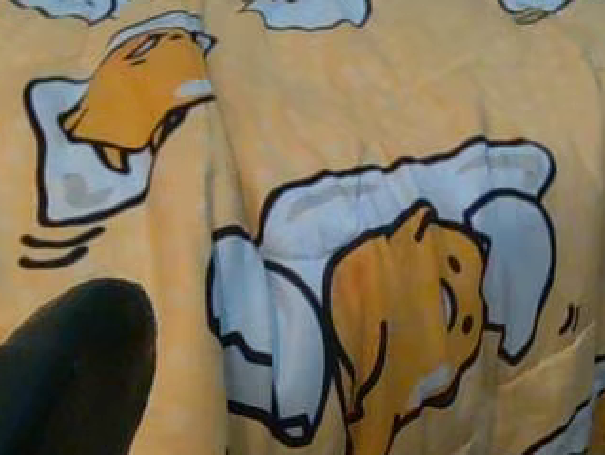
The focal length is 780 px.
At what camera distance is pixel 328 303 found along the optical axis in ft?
1.384

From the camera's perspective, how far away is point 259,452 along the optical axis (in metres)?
0.385

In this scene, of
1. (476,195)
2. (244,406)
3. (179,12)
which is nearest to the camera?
(244,406)

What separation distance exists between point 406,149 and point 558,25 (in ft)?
0.892

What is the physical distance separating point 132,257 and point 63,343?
31.4 cm

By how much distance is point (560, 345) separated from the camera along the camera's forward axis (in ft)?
1.754

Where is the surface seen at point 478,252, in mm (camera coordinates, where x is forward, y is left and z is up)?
(483, -110, -16)

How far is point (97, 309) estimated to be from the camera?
9.2cm

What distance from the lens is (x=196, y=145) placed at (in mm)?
447

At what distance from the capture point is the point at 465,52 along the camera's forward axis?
24.58 inches

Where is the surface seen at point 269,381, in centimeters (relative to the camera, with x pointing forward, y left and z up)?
(39.2, 1.7, -7.8)

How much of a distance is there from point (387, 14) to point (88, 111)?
0.986 ft

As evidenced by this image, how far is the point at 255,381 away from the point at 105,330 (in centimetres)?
30.6

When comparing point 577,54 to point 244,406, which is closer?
point 244,406

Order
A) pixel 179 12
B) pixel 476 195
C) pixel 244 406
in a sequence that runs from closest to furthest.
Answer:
pixel 244 406, pixel 476 195, pixel 179 12

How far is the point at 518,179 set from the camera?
1.697 ft

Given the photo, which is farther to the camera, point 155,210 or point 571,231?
point 571,231

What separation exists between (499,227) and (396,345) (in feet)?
0.368

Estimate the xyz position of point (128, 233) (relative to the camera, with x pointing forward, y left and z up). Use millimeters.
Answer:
(403, 89, -3)

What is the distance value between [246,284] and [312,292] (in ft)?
0.125

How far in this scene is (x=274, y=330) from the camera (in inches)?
15.88

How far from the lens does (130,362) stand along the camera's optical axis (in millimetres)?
95

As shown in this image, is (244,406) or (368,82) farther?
(368,82)
